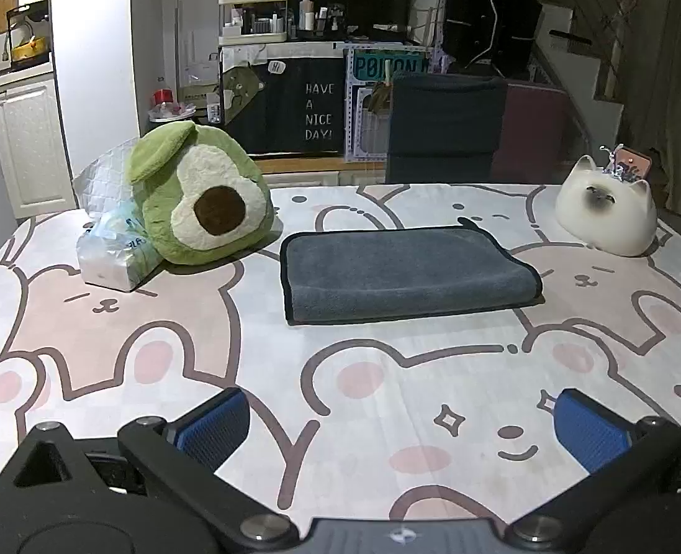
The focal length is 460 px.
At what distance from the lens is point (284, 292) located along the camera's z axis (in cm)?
48.1

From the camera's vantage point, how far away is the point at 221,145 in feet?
1.840

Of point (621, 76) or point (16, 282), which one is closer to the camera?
point (16, 282)

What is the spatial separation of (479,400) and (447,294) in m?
0.136

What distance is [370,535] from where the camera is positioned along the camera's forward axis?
0.058 meters

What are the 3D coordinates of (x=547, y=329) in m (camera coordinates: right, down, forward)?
(0.223, 0.057, 0.465)

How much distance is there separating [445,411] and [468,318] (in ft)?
0.448

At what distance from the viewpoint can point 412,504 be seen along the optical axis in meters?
0.305

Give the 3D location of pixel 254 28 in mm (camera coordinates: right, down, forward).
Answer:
(-429, -1143, 1913)

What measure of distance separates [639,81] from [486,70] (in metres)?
1.287

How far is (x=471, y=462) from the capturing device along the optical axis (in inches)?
13.19

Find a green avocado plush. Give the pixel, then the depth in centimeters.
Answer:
[198,198], 53.4 centimeters

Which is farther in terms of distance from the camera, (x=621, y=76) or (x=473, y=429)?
(x=621, y=76)

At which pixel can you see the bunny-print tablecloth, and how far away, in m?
(341, 378), 0.416 m

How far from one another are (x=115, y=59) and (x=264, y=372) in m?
1.973

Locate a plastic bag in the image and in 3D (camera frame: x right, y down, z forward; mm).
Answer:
(115, 254), at (-265, -27, 498)

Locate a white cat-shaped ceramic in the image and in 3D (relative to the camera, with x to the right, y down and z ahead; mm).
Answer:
(608, 213), at (381, -93, 581)

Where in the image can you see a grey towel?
[406,274]

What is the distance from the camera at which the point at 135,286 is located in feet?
1.724

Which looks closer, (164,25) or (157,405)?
(157,405)

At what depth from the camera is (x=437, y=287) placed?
0.496 metres

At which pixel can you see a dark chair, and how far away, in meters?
[444,130], 1.321 meters

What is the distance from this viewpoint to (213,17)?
6.926 ft
